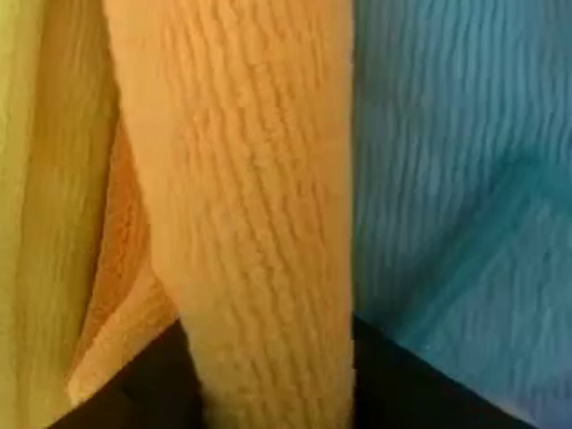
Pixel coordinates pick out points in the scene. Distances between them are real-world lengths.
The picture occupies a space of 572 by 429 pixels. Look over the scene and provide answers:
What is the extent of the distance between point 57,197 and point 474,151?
7.1cm

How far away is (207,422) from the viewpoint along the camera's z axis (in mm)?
76

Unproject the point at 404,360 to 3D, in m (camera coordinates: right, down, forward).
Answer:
(0.016, 0.020, 0.083)

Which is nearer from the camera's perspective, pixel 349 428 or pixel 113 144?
pixel 349 428

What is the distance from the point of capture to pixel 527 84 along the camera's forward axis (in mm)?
100

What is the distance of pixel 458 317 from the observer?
100 mm

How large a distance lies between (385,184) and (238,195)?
0.039 metres

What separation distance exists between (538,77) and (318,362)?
6.0cm

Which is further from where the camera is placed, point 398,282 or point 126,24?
point 398,282

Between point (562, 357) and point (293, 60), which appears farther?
point (562, 357)

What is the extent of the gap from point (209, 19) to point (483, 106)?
52 mm

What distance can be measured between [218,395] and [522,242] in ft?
0.179

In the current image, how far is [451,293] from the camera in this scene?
0.100 meters

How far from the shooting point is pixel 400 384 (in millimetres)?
76

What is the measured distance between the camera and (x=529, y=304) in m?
0.098

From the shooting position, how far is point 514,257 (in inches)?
3.85

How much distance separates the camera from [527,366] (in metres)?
0.100

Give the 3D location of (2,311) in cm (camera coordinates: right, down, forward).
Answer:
(-4.8, 1.6, 9.4)

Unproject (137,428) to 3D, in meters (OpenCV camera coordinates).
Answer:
(-0.016, 0.023, 0.060)

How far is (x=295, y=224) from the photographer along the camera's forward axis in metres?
0.074
